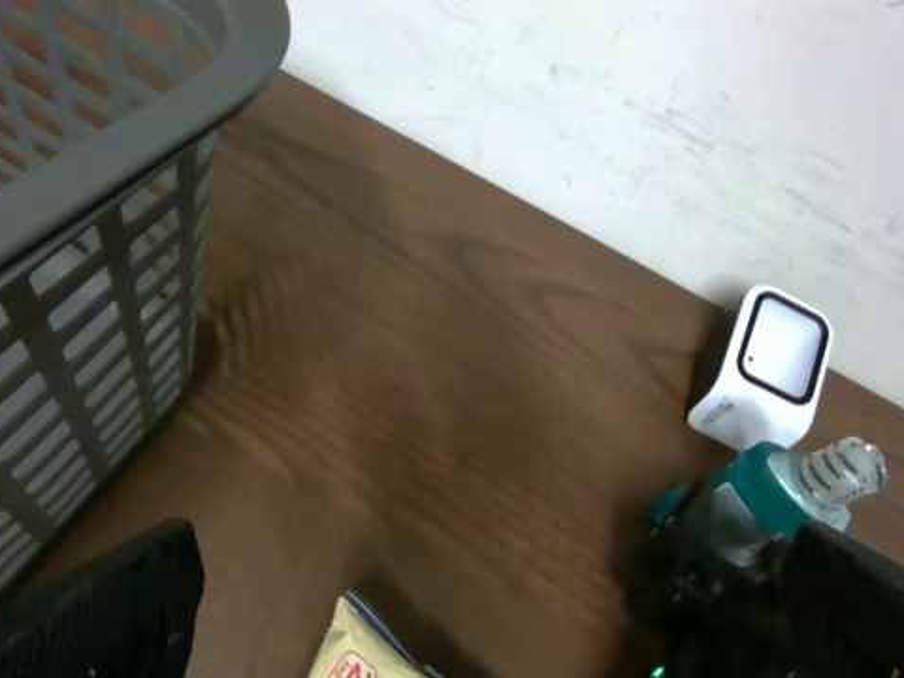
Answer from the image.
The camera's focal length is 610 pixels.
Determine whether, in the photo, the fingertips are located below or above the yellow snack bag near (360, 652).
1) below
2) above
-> 2
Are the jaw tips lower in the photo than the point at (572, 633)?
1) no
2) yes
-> 1
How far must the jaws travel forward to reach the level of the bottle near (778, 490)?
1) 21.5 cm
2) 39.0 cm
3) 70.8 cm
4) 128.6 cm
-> 1
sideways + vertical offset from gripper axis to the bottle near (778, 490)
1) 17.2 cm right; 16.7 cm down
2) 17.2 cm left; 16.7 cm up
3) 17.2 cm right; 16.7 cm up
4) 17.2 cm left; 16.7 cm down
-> 1
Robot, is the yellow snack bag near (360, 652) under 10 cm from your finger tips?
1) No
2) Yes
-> 1
